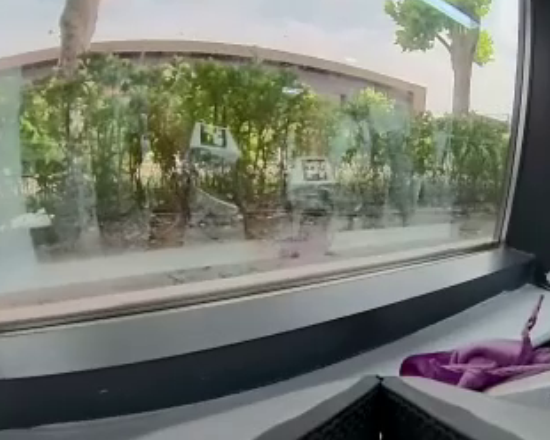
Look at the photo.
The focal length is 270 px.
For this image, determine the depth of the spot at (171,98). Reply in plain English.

The distance between the lens and the spot at (171,98) is 247 mm.

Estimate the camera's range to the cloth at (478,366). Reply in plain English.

The cloth at (478,366) lies at roughly 134 mm from the camera.

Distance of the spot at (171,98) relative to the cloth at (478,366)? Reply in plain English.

The cloth at (478,366) and the spot at (171,98) are 336 mm apart.

